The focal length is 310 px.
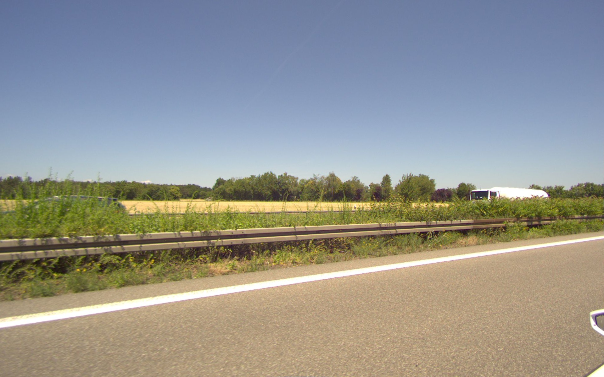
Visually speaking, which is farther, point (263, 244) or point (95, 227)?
point (263, 244)

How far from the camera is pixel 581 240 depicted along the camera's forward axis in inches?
411

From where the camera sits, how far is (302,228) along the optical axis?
704cm

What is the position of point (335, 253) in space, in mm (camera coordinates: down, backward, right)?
(1363, -6981, 695)

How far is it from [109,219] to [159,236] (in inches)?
37.8

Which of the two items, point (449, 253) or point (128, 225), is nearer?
point (128, 225)

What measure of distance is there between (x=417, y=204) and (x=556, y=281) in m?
4.12

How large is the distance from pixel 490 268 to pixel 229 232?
5.25 metres

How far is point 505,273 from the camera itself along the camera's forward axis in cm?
587

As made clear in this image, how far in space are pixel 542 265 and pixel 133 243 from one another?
8170mm

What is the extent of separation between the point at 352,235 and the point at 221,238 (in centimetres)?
385

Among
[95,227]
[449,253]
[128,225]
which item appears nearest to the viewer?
[95,227]

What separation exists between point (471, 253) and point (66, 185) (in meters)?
8.73

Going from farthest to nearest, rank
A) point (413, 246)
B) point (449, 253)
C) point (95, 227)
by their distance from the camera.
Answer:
1. point (413, 246)
2. point (449, 253)
3. point (95, 227)

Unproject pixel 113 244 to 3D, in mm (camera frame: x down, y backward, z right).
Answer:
(872, -5184, -3189)

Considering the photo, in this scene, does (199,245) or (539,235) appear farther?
(539,235)

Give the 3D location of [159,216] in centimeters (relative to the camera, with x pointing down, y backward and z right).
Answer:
(47, -588, -274)

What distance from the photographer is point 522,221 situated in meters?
11.8

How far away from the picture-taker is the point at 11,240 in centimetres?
453

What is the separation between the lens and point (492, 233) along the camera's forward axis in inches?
430

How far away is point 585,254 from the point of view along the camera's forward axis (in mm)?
7916

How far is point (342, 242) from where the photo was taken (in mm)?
8372

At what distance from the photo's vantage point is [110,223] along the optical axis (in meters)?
5.13
